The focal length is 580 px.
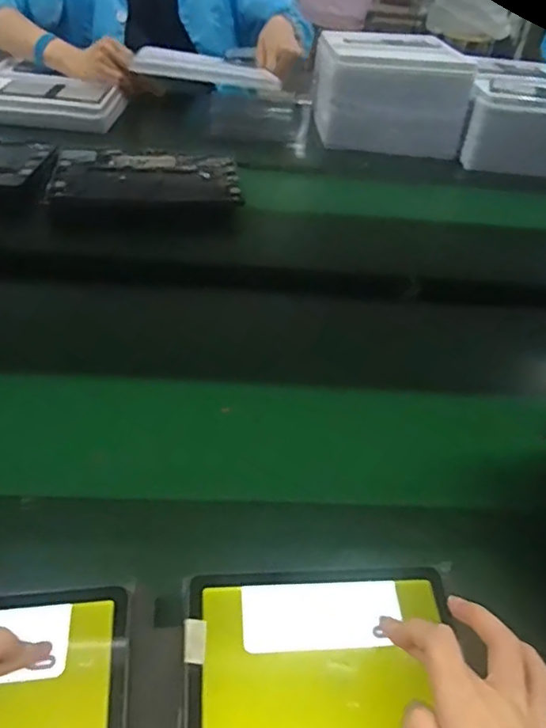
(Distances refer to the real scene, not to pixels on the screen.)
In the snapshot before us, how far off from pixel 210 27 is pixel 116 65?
0.296 m

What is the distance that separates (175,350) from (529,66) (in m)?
0.918

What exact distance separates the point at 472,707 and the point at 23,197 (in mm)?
742

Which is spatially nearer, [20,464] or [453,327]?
[20,464]

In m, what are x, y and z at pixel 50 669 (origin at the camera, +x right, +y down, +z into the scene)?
(-0.124, 0.170, 0.320)

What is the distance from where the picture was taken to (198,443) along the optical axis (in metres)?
0.502

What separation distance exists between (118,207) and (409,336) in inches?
16.14

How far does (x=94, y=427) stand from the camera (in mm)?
485

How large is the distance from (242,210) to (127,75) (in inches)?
17.52

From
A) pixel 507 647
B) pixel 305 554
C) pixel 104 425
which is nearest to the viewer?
pixel 507 647

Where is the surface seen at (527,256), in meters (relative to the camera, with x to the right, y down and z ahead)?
(0.395, -0.166, 0.892)

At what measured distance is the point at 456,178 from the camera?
1.034 m

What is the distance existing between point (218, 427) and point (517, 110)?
0.761 m

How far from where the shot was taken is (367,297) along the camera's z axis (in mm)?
696

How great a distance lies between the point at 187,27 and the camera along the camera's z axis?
1212 mm

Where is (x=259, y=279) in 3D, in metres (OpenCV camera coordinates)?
(-0.017, -0.102, 0.696)

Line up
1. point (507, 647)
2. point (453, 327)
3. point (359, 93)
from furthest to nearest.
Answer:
point (359, 93) → point (453, 327) → point (507, 647)

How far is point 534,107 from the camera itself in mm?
935

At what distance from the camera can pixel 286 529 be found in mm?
445

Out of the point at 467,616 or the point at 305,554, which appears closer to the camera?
the point at 467,616

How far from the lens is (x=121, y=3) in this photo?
3.833 ft

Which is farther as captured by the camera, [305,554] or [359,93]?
[359,93]

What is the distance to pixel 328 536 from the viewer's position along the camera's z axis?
0.444 meters
